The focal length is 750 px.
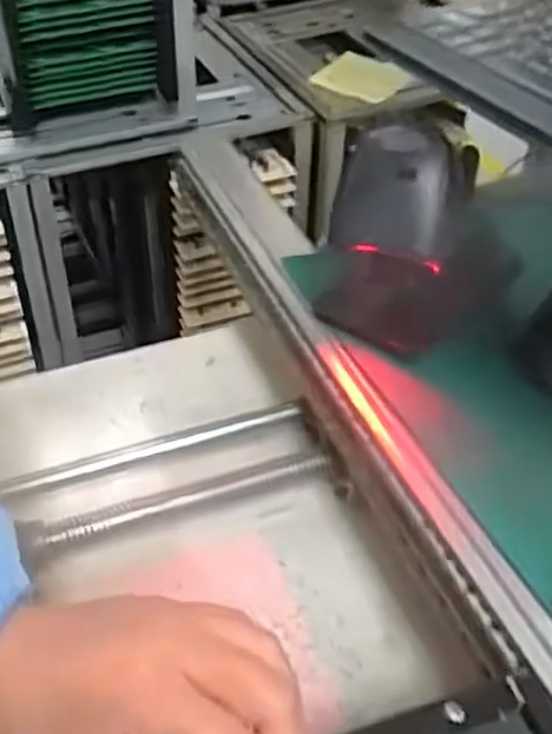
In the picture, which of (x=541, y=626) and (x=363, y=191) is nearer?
(x=541, y=626)

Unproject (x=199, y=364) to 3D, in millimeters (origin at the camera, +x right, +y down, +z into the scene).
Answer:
(-68, -5, 643)

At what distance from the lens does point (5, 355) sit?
0.84 meters

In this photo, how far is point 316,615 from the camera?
503 millimetres

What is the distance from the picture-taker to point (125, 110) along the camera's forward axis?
79.7cm

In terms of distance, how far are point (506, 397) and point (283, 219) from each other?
0.24m

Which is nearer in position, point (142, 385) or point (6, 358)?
point (142, 385)

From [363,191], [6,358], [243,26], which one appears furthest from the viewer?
[243,26]

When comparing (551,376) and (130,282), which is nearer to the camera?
(551,376)

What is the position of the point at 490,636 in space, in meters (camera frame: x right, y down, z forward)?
(0.095, 0.121, 0.388)

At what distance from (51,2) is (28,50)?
53 mm

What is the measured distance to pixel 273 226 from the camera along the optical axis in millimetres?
652

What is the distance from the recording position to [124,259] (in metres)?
1.48

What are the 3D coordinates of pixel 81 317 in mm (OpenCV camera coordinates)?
(-387, -103, 1441)

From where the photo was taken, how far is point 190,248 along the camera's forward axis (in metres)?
0.84

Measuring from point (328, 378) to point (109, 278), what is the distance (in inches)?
42.89

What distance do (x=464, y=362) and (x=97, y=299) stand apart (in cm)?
110.7

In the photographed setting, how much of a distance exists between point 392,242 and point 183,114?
0.43 m

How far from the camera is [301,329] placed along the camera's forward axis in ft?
1.71

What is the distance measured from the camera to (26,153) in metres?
0.73

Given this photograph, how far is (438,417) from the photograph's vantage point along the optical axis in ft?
1.58

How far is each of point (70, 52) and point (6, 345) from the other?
33.4 cm

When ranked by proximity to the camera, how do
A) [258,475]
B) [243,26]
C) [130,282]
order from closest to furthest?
[258,475] → [243,26] → [130,282]
